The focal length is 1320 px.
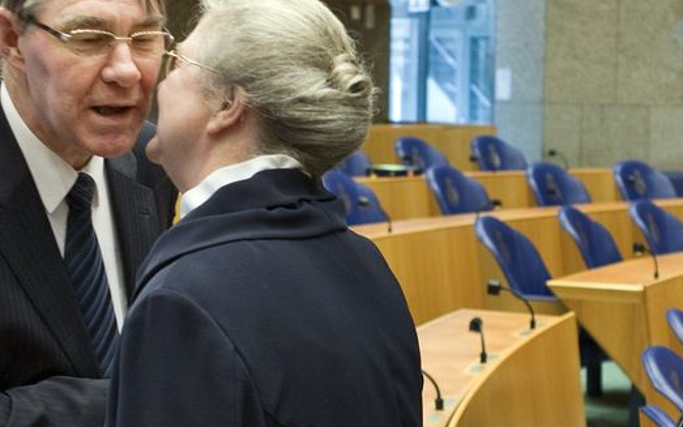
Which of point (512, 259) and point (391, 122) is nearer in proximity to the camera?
point (512, 259)

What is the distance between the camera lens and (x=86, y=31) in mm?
1589

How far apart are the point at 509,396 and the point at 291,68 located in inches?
115

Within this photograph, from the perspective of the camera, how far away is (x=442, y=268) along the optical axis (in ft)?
21.9

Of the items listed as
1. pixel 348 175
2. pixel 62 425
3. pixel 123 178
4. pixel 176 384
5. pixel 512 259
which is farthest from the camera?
pixel 348 175

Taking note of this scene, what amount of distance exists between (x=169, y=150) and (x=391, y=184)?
7140mm

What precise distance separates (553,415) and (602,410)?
6.59 ft

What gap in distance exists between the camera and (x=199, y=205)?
52.3 inches

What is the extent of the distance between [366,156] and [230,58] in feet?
30.0

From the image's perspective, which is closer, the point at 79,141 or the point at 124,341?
the point at 124,341

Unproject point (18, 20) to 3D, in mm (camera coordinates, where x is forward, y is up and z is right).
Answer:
(1613, 229, -384)

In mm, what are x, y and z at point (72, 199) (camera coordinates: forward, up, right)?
(1632, 17, -327)

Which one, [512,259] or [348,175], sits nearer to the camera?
[512,259]

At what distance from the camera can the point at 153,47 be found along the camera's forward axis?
1.64 meters

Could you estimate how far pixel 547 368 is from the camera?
15.2 feet

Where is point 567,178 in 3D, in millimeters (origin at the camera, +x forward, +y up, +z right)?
(9632, 258, 1651)

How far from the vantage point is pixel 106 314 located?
161cm

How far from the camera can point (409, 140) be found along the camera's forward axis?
11.4 metres

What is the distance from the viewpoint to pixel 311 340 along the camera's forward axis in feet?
4.07

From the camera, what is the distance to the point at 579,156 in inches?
538

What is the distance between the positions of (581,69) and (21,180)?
12440 millimetres

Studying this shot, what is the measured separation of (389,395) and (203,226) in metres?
0.25

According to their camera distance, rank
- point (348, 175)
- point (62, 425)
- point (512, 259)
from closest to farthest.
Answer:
point (62, 425), point (512, 259), point (348, 175)
